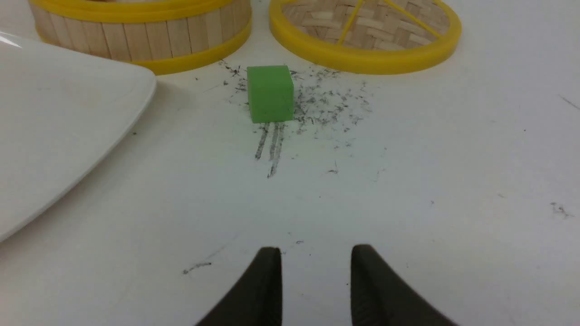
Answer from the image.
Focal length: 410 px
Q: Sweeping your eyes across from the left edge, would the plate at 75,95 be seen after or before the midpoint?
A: before
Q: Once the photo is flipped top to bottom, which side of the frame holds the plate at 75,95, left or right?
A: left
